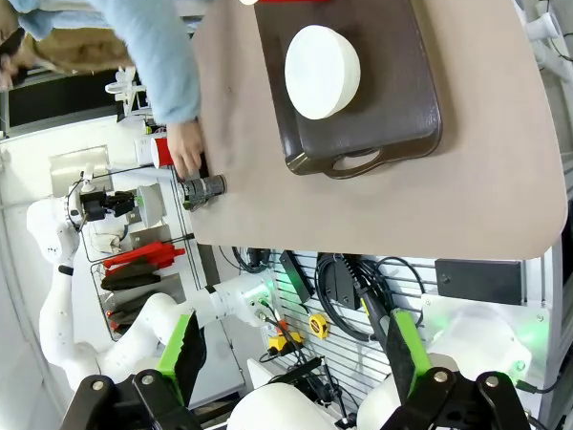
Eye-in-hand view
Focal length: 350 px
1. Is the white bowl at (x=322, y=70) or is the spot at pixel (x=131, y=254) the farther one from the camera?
The spot at pixel (x=131, y=254)
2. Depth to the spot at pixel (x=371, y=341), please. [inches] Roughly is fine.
29 inches
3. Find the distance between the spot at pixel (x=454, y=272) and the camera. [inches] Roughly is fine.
20 inches
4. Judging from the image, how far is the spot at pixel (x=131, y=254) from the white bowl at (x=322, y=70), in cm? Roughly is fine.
415 centimeters
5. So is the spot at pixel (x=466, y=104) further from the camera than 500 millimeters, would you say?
Nope
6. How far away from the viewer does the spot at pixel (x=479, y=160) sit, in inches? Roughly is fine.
12 inches
